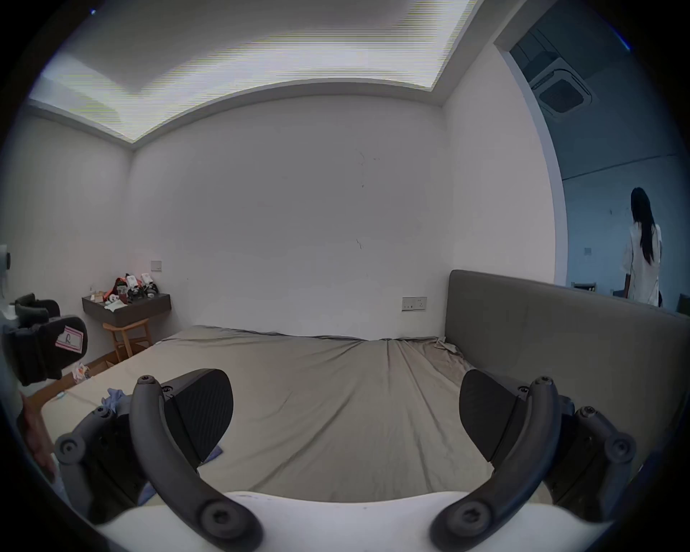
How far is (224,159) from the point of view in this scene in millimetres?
1241

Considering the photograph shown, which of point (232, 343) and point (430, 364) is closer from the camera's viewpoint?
point (430, 364)

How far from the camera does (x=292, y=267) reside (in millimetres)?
1332

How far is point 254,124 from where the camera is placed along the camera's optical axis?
3.976 ft

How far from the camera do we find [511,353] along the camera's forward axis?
2.090ft

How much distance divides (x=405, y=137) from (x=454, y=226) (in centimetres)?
74.3

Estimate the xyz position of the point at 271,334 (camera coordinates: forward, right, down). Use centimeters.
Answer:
(137.5, -53.0, 41.3)

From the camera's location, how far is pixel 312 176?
4.153 feet

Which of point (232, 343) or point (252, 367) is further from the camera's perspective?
point (232, 343)

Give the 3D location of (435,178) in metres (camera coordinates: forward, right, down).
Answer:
(1.262, 0.648, -0.697)

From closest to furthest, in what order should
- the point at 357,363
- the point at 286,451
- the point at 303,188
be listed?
the point at 286,451
the point at 357,363
the point at 303,188

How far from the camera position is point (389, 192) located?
4.190 ft

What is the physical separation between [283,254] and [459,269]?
1.194 meters

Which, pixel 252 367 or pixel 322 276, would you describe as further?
pixel 322 276

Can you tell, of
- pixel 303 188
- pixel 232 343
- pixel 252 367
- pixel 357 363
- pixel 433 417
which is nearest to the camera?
pixel 433 417

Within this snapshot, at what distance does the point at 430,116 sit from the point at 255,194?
1.484 metres

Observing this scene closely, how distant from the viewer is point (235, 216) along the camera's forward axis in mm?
1292

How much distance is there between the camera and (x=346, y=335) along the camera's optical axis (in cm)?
138.4

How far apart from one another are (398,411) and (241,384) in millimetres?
670

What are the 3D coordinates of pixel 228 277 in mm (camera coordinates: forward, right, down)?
(1340, -852, 5)

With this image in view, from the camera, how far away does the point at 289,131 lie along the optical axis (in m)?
1.226

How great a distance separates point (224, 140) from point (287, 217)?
921mm

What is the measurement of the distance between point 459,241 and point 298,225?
1.094 metres
